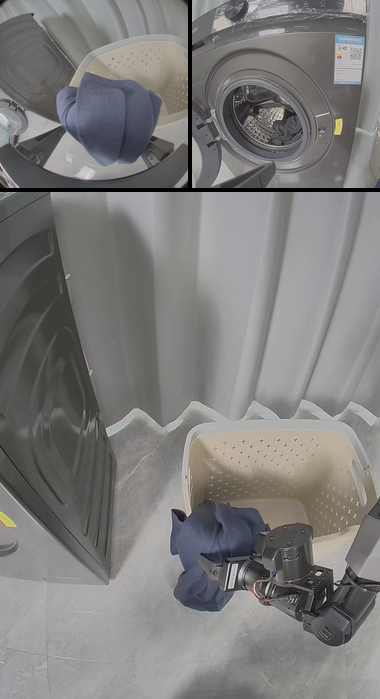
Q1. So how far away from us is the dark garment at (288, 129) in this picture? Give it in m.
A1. 0.539 m

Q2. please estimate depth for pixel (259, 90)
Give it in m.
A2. 0.665 m

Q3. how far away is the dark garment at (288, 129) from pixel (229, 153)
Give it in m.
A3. 0.289 m

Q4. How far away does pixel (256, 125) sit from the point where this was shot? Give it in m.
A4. 0.680 m

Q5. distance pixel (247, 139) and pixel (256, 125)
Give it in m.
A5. 0.213 m

